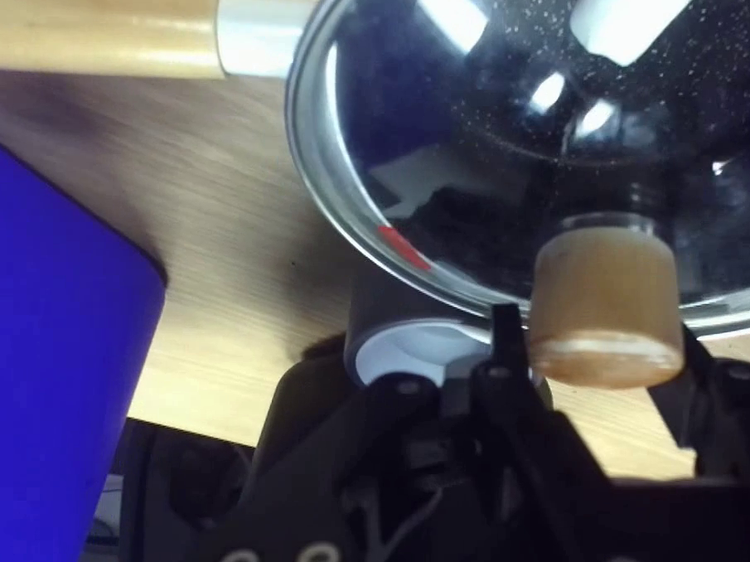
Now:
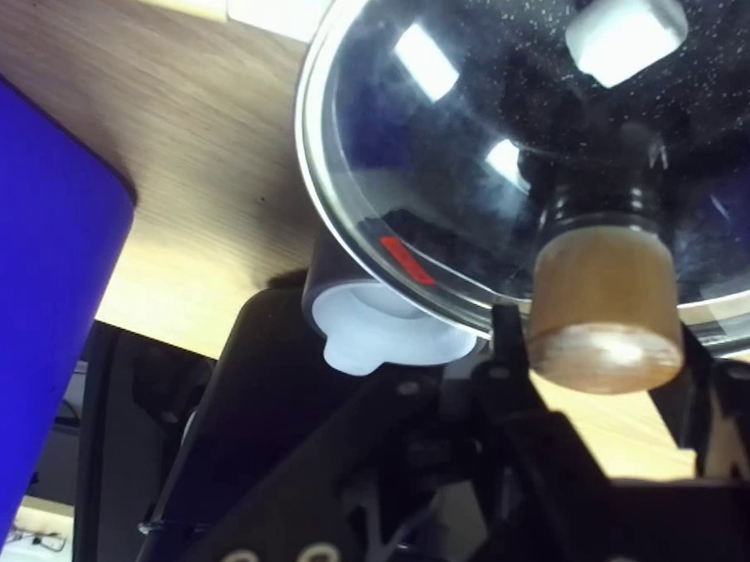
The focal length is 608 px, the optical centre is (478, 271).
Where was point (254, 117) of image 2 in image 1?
[280, 176]
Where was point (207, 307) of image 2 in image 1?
[243, 389]
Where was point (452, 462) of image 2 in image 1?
on the gripper
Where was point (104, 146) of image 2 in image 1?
[133, 226]
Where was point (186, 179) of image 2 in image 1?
[215, 251]
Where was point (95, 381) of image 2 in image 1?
[132, 492]
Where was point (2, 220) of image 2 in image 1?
[33, 306]
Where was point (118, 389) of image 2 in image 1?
[156, 497]
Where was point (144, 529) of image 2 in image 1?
out of view
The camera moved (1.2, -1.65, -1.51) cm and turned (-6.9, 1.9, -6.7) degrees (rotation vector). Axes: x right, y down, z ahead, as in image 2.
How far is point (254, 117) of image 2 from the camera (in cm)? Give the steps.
Same point in image 1: (280, 176)
Lens distortion: small
Corrected for the turn = (280, 176) rotated by (6.9, -1.9, 6.7) degrees = (269, 73)
Parallax in y = 73 - 117 = -44 px
Pixels from centre = 73 - 271 = -198 px
Depth = (focal length * move down - pixels from centre * move ahead) / parallax = (608 * (-1.65) - (-198) * (-1.51)) / (-44) = (-1003.2 - 298.98) / (-44) = -1302.18 / (-44) = 29.6 cm
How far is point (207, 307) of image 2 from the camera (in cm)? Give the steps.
Same point in image 1: (243, 389)
Lens distortion: small
Corrected for the turn = (243, 389) rotated by (6.9, -1.9, 6.7) degrees = (215, 286)
Parallax in y = 286 - 307 = -21 px
Pixels from centre = 286 - 271 = 15 px
Depth = (focal length * move down - pixels from centre * move ahead) / parallax = (608 * (-1.65) - 15 * (-1.51)) / (-21) = (-1003.2 - (-22.65)) / (-21) = -980.55 / (-21) = 46.7 cm
